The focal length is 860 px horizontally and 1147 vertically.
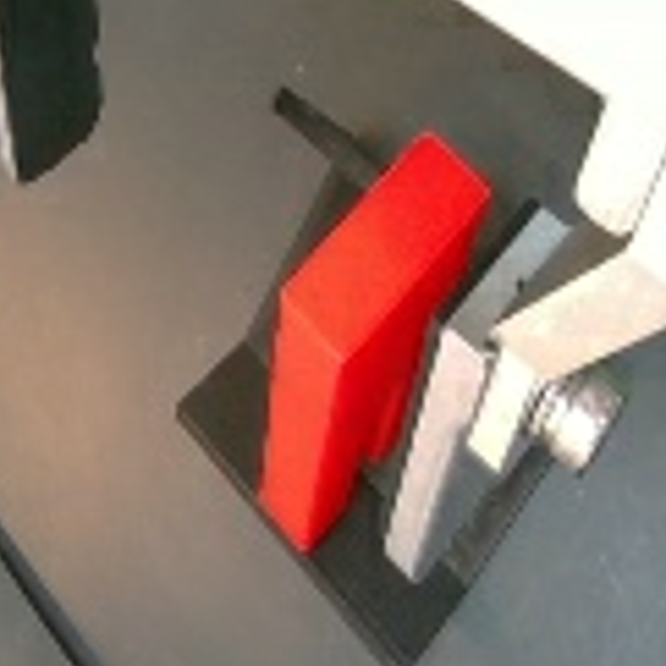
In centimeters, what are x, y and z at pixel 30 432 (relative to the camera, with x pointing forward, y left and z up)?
(41.4, 15.2, -3.7)

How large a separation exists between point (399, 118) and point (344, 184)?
2.8 cm

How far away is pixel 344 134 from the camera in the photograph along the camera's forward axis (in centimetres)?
30.0

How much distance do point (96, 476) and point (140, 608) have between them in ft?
0.17

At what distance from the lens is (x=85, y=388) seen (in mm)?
403

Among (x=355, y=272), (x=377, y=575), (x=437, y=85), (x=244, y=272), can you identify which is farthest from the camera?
(x=244, y=272)

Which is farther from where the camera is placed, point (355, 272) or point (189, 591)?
point (189, 591)

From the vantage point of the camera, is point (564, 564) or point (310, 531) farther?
point (564, 564)

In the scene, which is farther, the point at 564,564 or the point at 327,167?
the point at 327,167

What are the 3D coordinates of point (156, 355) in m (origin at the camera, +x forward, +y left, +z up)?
(0.390, 0.081, -0.007)

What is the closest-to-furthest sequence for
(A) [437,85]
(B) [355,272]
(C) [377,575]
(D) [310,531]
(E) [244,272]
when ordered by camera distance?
(B) [355,272]
(D) [310,531]
(C) [377,575]
(A) [437,85]
(E) [244,272]

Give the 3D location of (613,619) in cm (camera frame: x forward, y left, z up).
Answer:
(32.5, -10.0, -7.8)

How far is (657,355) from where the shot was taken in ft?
1.06

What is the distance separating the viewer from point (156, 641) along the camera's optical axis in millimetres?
388

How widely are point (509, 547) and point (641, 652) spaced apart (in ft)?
0.17

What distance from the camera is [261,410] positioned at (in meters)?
0.35

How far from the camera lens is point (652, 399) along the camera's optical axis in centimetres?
32.3

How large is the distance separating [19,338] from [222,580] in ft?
0.47

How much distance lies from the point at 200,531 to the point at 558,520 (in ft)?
0.49

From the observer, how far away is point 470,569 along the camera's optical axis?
0.33m

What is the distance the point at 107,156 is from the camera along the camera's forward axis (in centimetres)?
40.0

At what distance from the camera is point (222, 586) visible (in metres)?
0.38
